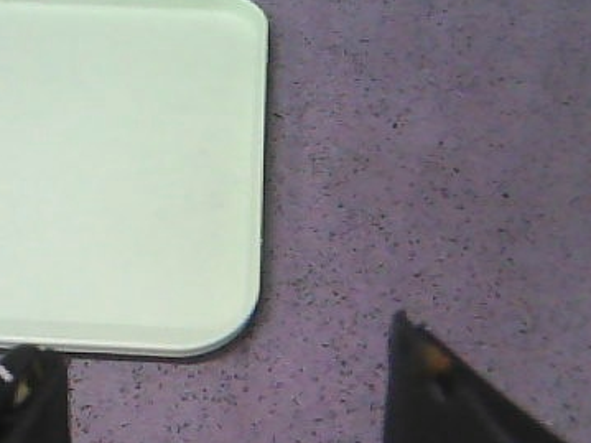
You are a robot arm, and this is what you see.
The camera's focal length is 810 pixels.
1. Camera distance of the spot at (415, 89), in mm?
I'd say 465 millimeters.
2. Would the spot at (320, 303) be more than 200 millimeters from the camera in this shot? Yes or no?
Yes
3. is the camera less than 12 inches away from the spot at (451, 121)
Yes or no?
No
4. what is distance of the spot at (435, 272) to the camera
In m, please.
Approximately 0.38 meters.
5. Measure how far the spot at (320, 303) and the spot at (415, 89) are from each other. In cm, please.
Somewhere around 16 centimeters.
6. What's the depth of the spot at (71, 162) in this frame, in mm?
Maybe 405 millimeters.
